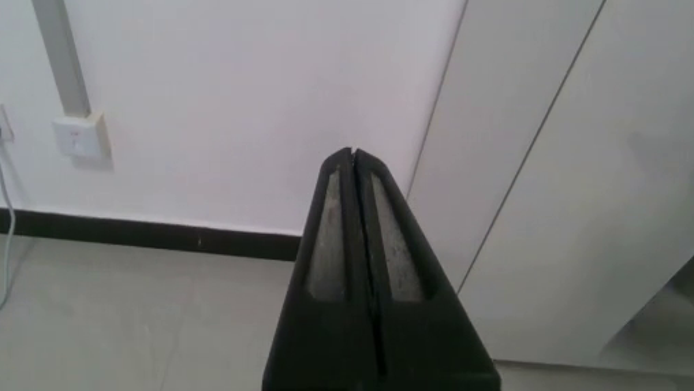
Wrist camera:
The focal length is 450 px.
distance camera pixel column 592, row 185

roughly 0.513 m

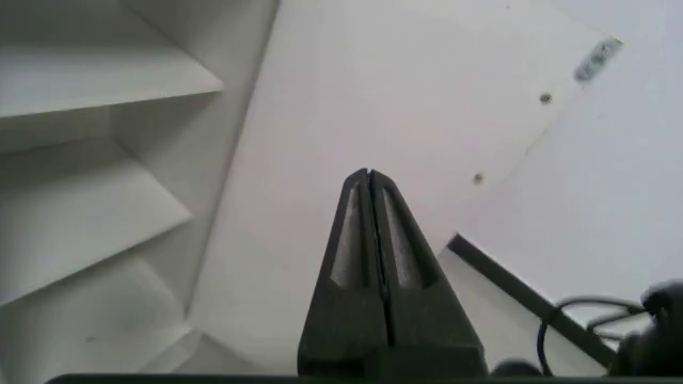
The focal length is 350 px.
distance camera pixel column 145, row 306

roughly 0.436 m

